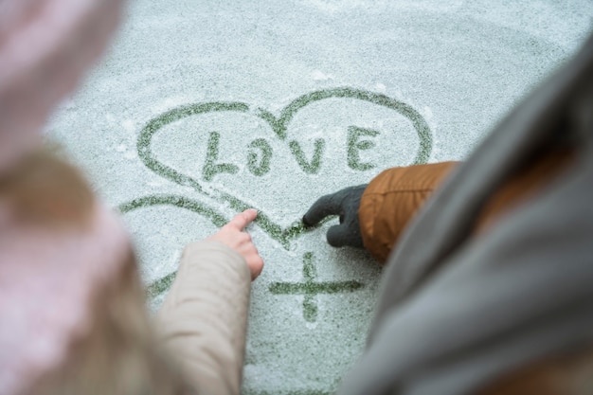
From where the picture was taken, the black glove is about 4.5ft away.
